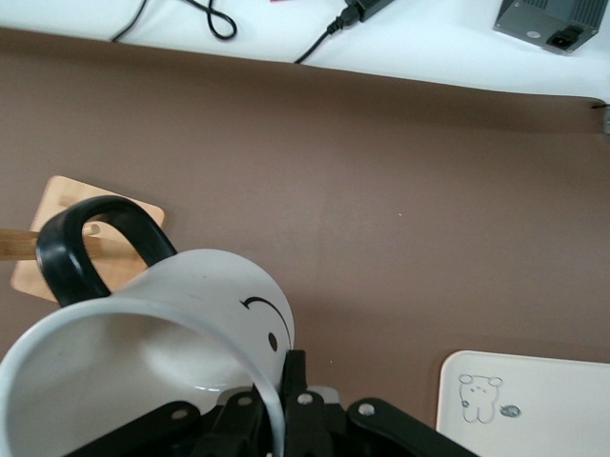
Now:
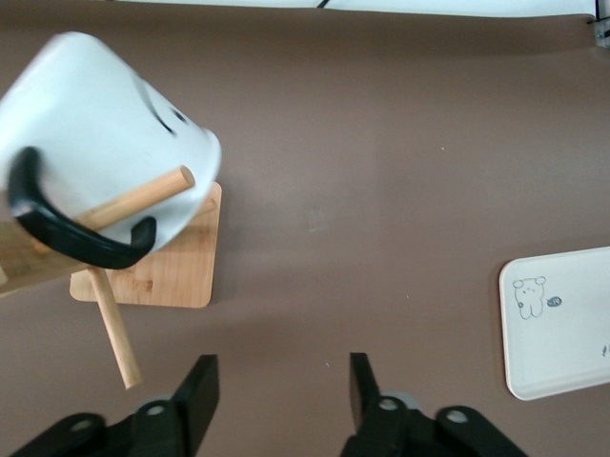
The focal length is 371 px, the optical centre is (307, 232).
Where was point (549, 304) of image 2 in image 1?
[503, 412]
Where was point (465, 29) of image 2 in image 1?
[448, 99]
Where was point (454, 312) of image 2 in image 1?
[381, 392]
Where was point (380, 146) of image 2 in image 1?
[332, 201]
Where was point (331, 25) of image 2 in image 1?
[305, 80]
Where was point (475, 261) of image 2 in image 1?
[417, 341]
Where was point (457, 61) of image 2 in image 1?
[434, 129]
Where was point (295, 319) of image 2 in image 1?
hidden
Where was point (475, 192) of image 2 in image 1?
[430, 267]
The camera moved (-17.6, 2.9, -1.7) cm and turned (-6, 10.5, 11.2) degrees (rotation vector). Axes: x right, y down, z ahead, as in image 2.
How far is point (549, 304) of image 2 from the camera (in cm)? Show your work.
Match in image 1: (503, 412)
Lens distortion: small
Without the rotation = (503, 412) rotated by (6, -10.5, -11.2) degrees = (441, 325)
Parallax in x = 441 − 549 = -108 px
Pixels from centre = 441 − 307 = 134 px
Depth = (focal length × move right − pixels from centre × move ahead) ÷ parallax = (371 × (-17.6) − 134 × (-1.7)) ÷ (-108) = (-6529.6 − (-227.8)) ÷ (-108) = -6301.8 ÷ (-108) = 58.4 cm
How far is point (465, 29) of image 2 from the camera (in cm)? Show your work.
Match in image 1: (448, 99)
Lens distortion: small
Without the rotation = (448, 99) rotated by (6, -10.5, -11.2) degrees = (348, 42)
Parallax in x = 348 − 465 = -117 px
Pixels from centre = 348 − 307 = 41 px
Depth = (focal length × move right − pixels from centre × move ahead) ÷ parallax = (371 × (-17.6) − 41 × (-1.7)) ÷ (-117) = (-6529.6 − (-69.7)) ÷ (-117) = -6459.9 ÷ (-117) = 55.2 cm
